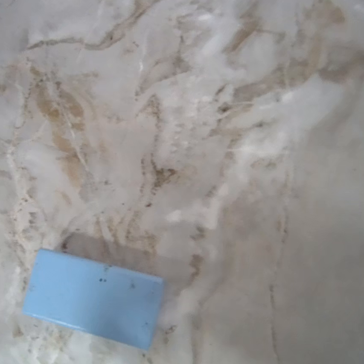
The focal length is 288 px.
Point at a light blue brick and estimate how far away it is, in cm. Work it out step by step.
Pixel: (93, 299)
Edge pixels: (29, 279), (158, 315)
Size in the image = sqrt((158 - 29)^2 + (315 - 279)^2) = 134 px
Real size ≈ 6.1 cm
Depth = focal length * real size / size in the image = 288 * 6.1 / 134 = 13.1 cm
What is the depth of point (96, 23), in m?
0.167
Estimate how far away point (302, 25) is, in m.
0.154
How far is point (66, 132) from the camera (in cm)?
15.8
